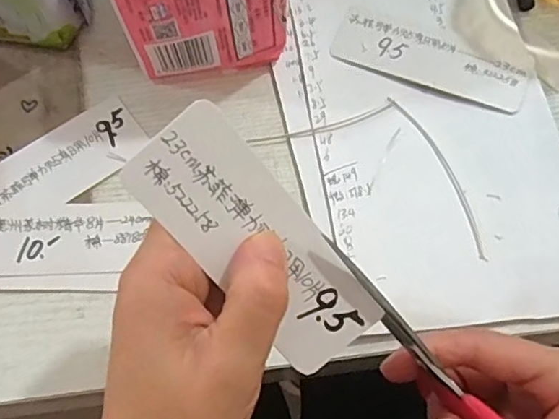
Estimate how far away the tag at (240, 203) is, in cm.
20.7
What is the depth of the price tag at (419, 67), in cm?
33.9
